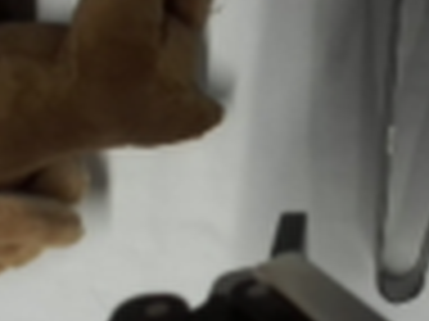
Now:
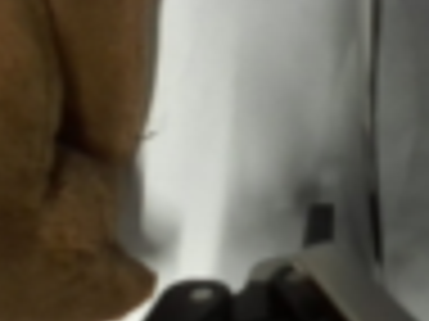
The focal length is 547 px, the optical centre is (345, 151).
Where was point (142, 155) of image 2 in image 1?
[209, 27]
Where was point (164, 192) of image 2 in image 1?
[224, 53]
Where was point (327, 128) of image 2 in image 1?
[341, 9]
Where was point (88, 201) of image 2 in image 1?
[183, 48]
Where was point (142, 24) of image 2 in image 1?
out of view
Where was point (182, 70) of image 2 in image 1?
out of view
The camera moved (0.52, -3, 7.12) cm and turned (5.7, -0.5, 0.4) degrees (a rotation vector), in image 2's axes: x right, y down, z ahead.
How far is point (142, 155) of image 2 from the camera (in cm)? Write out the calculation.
Match in image 1: (209, 27)
Lens distortion: small
With the camera's turn undone = (209, 27) rotated by (-5.7, 0.5, -0.4) degrees = (216, 84)
Shift in x = 216 - 142 = 74 px
Pixels from centre = 216 - 345 = -129 px
Depth = (focal length * move right - pixels from centre * move ahead) / shift = (547 * 0.52 - (-129) * 7.12) / 74 = (284.44 - (-918.48)) / 74 = 1202.92 / 74 = 16.3 cm
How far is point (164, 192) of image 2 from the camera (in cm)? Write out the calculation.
Match in image 1: (224, 53)
Lens distortion: small
With the camera's turn undone = (224, 53) rotated by (-5.7, 0.5, -0.4) degrees = (230, 109)
Shift in y = 109 - 192 = -83 px
Pixels from centre = 109 - 151 = -42 px
Depth = (focal length * move down - pixels from centre * move ahead) / shift = (547 * (-3) - (-42) * 7.12) / (-83) = (-1641 - (-299.04)) / (-83) = -1341.96 / (-83) = 16.2 cm
